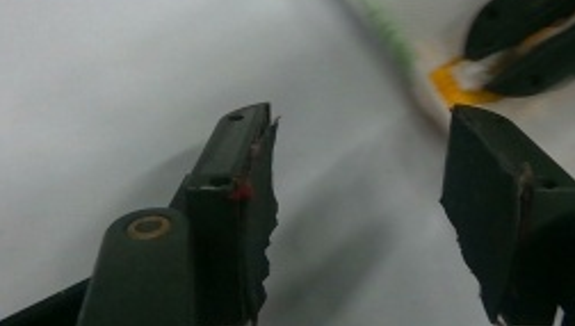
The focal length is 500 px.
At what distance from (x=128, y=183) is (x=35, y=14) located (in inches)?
2.30

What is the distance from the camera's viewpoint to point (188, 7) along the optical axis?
0.155m

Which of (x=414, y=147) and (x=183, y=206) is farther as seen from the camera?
(x=414, y=147)

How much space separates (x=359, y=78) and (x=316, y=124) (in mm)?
21

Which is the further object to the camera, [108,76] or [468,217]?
[108,76]

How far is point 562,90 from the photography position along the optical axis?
156 mm

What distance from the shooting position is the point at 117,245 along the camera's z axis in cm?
6.9

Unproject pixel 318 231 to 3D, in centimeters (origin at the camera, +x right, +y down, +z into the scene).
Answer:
(0.9, 2.0, 14.7)

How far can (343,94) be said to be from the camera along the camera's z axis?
15.5 cm

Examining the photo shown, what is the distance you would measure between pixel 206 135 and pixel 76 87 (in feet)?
0.131

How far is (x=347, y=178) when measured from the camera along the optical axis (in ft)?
0.494

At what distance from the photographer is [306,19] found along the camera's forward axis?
159 mm

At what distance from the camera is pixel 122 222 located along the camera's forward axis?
74 millimetres

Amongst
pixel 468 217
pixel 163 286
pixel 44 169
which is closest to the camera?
pixel 163 286

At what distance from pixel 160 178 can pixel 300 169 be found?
0.040 metres

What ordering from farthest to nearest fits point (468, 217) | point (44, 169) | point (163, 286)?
point (44, 169) → point (468, 217) → point (163, 286)

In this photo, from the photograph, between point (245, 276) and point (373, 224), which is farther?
point (373, 224)

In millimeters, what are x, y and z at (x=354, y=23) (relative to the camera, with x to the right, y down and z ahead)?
(22, -46, 160)

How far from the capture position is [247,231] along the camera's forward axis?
0.262 ft

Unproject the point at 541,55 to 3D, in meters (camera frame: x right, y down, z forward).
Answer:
(0.073, -0.031, 0.135)

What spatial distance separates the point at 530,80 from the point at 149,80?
0.371 feet

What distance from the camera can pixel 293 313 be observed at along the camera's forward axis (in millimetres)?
142
